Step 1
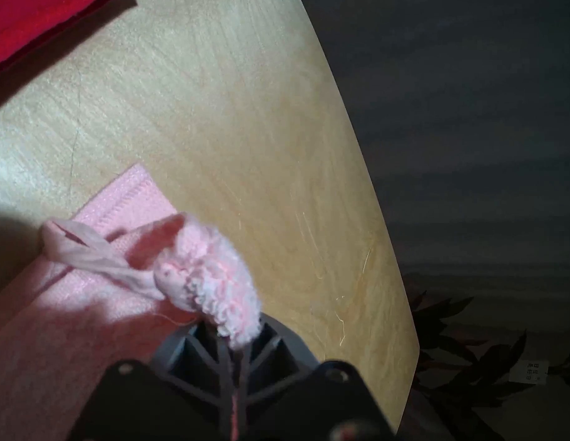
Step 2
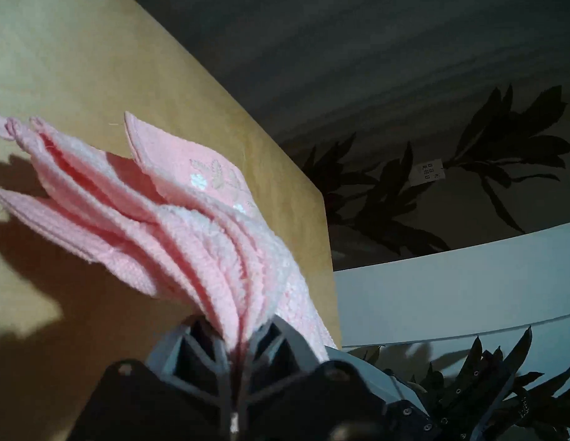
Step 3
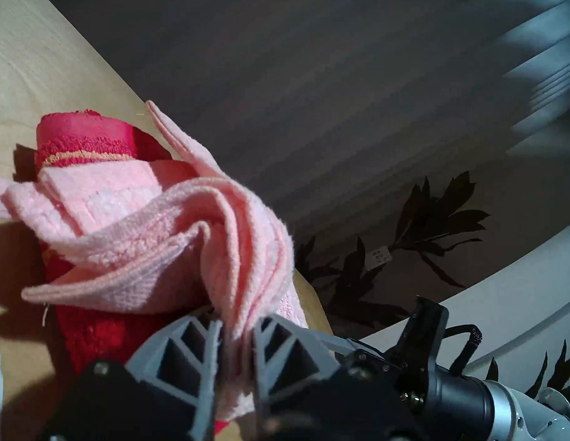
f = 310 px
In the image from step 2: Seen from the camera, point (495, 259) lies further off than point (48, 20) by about 54 cm.
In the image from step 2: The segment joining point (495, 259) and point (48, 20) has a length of 90 cm.
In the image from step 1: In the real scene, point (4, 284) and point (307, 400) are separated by 11 cm, point to point.
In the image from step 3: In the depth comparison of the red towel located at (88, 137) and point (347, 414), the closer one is point (347, 414).
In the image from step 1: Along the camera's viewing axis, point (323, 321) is 28 cm out.
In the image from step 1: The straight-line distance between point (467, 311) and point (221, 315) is 133 cm.
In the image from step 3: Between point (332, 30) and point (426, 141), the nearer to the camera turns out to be point (332, 30).
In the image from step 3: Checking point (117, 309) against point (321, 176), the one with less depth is point (117, 309).
